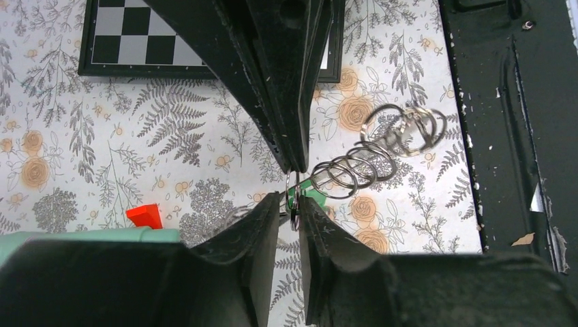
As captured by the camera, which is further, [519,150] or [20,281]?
[519,150]

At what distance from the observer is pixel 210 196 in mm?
343

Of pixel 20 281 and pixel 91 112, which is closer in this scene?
pixel 20 281

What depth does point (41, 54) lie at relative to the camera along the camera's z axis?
38.7 cm

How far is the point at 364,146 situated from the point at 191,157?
0.20 metres

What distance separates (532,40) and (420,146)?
0.16 m

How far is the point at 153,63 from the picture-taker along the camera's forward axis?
343 millimetres

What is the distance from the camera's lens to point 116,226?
35.5cm

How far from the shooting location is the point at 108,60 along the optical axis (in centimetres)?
35.1

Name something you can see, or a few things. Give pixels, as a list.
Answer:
- ring (294,184)

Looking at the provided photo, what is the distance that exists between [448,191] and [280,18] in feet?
0.97

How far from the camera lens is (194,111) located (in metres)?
0.35

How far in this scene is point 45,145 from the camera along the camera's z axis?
1.234ft

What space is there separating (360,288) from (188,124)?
1.134ft

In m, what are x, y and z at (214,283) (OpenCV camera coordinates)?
(-0.012, 0.018, 0.046)

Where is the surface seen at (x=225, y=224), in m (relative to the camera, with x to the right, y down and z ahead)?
(-0.075, 0.067, 0.339)

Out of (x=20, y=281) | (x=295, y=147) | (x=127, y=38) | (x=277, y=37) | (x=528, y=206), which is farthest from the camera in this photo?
(x=127, y=38)

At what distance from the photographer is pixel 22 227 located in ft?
1.22
